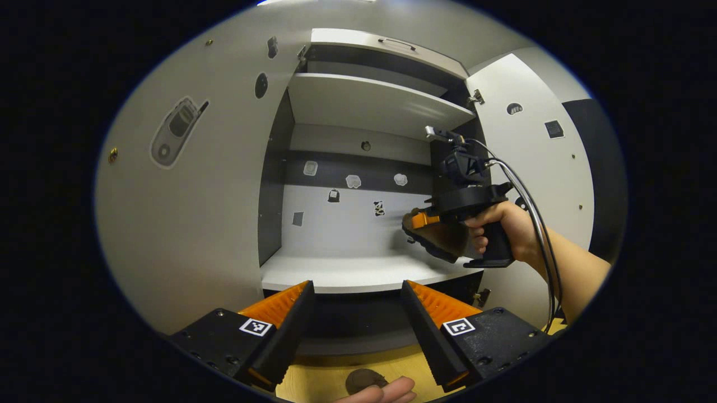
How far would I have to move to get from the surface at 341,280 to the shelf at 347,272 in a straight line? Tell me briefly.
roughly 41 mm
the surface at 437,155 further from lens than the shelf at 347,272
Yep
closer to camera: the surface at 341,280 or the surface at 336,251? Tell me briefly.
Going with the surface at 341,280.
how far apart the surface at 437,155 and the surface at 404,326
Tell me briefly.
About 591 mm.
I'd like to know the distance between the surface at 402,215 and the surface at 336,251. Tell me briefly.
239 mm
